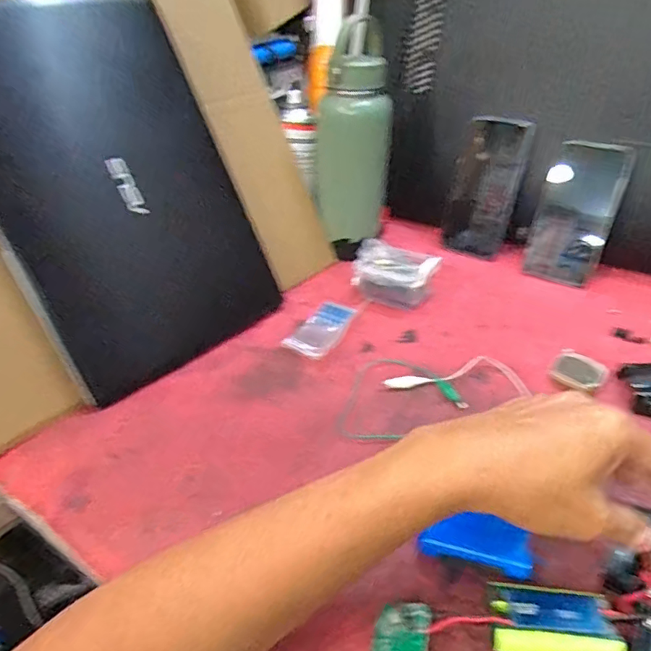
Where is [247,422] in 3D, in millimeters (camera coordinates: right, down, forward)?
(-65, 82, 429)

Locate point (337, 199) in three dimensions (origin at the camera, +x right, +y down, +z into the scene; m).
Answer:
(0.015, -0.159, 0.643)

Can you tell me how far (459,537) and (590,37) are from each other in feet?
1.80

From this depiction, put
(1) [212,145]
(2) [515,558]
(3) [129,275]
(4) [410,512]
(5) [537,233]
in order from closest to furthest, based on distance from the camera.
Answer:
(4) [410,512] < (2) [515,558] < (3) [129,275] < (1) [212,145] < (5) [537,233]

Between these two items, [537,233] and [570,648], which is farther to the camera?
[537,233]

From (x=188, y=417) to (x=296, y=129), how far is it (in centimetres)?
39.0

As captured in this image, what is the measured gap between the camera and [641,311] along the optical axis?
1.828 feet

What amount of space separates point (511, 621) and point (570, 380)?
0.778 feet

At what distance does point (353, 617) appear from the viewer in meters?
0.29

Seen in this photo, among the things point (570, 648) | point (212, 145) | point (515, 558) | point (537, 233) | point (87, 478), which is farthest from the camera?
point (537, 233)

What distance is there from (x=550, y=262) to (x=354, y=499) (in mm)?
485

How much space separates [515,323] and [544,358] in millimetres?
56

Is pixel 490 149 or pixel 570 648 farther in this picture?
pixel 490 149

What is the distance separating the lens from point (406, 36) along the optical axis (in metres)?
0.68

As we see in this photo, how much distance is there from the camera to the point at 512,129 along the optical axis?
631mm

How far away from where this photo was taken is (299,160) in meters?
0.64

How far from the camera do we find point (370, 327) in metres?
0.53

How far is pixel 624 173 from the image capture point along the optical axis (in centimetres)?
57.1

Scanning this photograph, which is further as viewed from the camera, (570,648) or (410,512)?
(570,648)

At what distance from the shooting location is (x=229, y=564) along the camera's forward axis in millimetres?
240

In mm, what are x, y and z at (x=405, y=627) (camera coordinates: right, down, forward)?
(43, 164, 277)

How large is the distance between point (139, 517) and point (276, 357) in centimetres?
19.7

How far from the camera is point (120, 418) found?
0.42 meters
